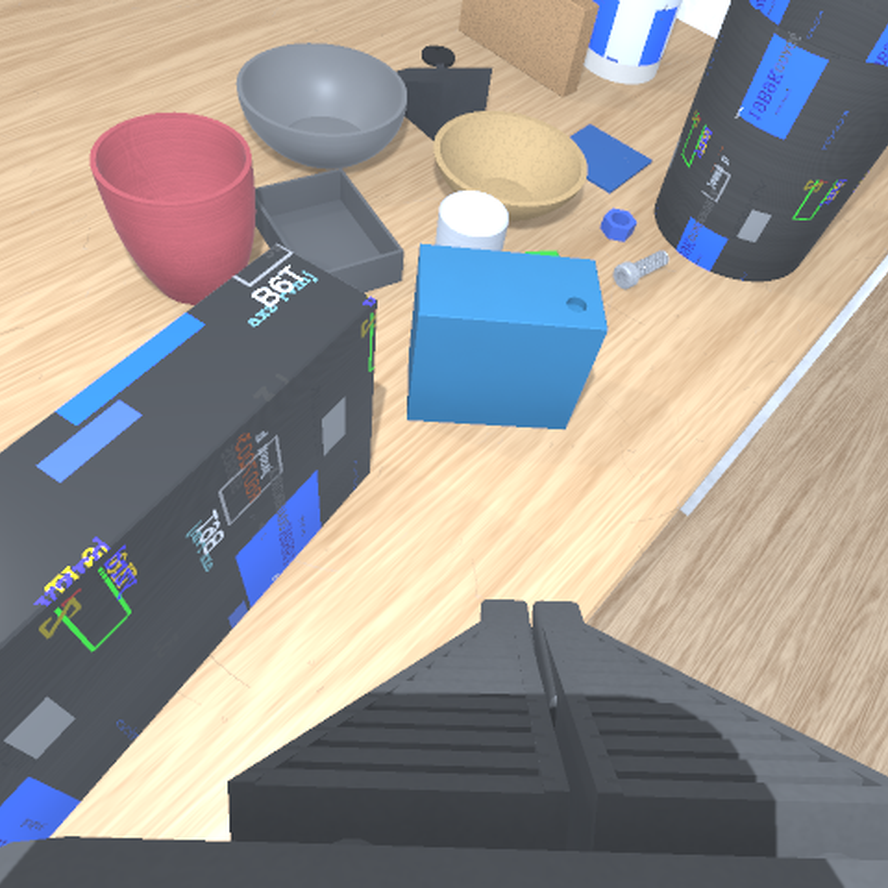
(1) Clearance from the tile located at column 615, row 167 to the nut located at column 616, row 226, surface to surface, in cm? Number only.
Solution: 3.0
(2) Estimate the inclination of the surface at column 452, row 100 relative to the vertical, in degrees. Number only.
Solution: 0
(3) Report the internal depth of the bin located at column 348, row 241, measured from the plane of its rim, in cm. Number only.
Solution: 2.1
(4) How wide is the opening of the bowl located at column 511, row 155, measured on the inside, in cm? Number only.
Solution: 9.0
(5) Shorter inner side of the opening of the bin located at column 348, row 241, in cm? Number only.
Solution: 5.4
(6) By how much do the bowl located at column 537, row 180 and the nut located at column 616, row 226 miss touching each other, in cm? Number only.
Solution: 2.6
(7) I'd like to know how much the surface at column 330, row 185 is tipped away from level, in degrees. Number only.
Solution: 90
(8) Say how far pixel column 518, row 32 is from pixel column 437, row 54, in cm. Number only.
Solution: 6.5
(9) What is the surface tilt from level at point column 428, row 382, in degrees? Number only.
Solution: 90
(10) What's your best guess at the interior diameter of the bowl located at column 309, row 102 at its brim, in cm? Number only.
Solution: 9.9
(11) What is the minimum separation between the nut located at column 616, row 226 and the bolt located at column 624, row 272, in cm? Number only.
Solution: 2.3
